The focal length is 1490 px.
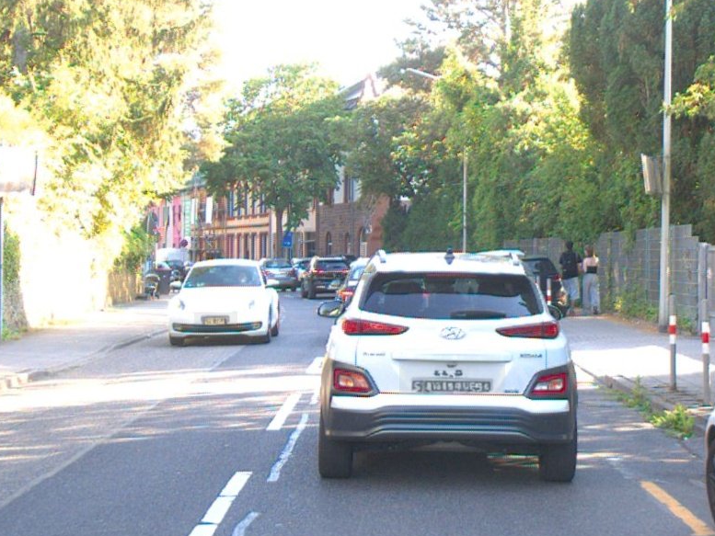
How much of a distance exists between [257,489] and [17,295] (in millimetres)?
20528

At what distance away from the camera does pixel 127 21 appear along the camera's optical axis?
38.6 metres

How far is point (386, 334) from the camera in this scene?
9635 mm

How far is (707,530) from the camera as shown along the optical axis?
864cm

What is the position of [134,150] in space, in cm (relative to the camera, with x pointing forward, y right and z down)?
(3755, -556, -281)

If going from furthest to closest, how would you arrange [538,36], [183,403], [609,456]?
[538,36] → [183,403] → [609,456]

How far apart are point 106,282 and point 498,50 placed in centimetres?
1849

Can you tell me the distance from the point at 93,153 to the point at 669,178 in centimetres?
1453

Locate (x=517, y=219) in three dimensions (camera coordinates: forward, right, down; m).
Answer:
(49.22, 5.34, -1.53)

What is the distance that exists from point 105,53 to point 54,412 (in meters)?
22.6

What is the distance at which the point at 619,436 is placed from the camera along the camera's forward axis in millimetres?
13345

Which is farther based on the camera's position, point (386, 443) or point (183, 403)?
point (183, 403)

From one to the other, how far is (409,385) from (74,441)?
14.8ft

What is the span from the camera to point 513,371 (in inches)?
380

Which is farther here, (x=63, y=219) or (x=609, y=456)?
(x=63, y=219)

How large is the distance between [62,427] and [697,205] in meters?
18.8

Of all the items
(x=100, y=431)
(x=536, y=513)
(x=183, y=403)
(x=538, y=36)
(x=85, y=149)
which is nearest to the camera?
(x=536, y=513)

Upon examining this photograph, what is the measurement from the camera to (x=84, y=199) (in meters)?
36.0

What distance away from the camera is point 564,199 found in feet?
134

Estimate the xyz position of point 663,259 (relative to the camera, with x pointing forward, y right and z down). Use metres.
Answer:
(27.24, 5.66, -0.14)

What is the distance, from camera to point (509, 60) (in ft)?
173

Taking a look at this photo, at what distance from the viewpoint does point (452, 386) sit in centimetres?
965

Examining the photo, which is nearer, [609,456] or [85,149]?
[609,456]
